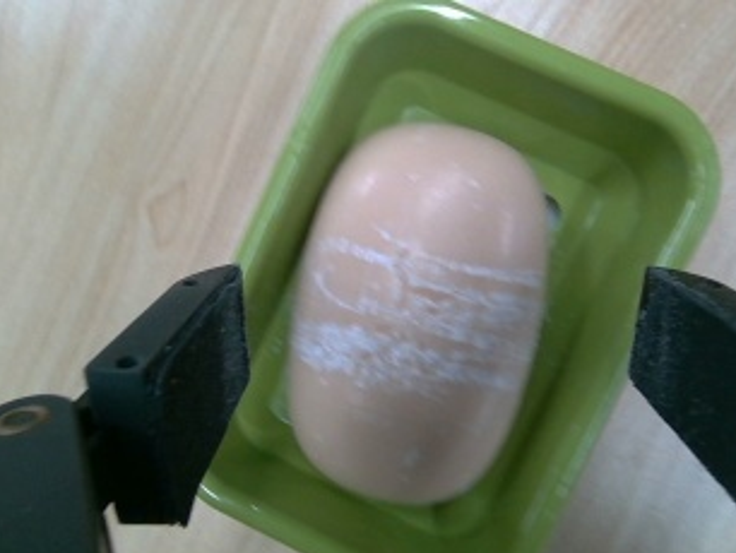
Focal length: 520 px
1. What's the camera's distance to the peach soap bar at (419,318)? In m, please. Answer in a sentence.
Along the camera's viewing axis, the peach soap bar at (419,318) is 0.113m out.
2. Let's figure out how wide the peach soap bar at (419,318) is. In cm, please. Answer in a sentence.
A grasp on the peach soap bar at (419,318) requires a jaw opening of about 5.7cm.
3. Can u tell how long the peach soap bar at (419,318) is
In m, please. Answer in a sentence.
The physical length of the peach soap bar at (419,318) comes to roughly 0.087m.
